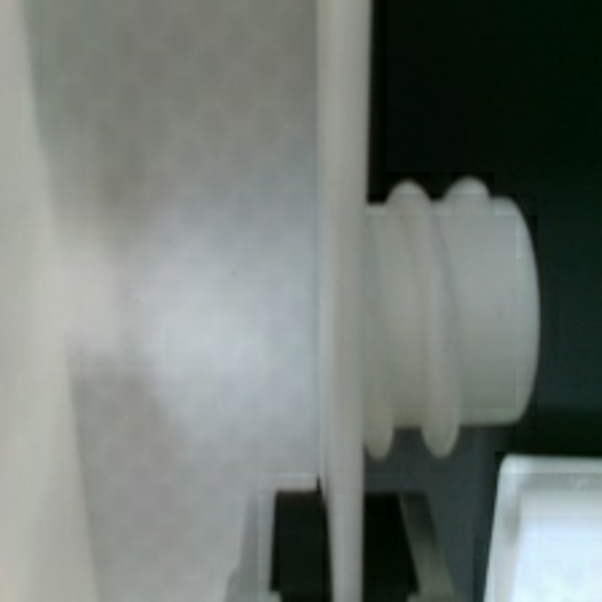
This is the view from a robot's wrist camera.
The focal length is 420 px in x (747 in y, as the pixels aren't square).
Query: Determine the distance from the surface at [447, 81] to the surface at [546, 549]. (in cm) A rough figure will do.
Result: 6
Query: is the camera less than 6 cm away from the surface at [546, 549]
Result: no
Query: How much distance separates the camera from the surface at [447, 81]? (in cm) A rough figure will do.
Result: 9
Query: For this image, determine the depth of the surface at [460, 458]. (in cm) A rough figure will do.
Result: 11
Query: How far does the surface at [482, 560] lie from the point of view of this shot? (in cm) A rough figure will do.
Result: 11
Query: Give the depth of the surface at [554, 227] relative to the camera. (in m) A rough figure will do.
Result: 0.10
